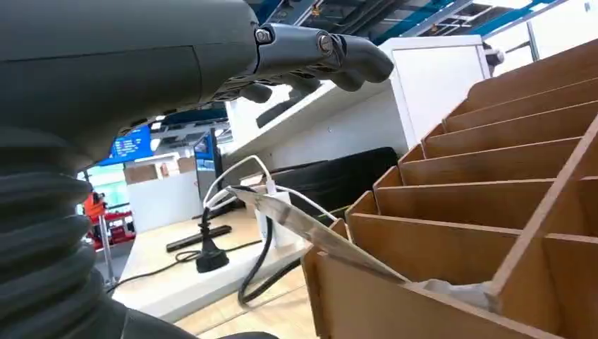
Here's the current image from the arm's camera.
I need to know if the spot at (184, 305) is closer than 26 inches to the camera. yes
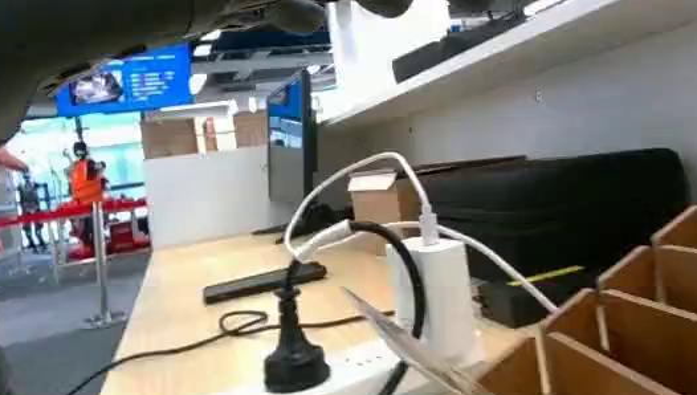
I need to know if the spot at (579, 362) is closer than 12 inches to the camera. yes
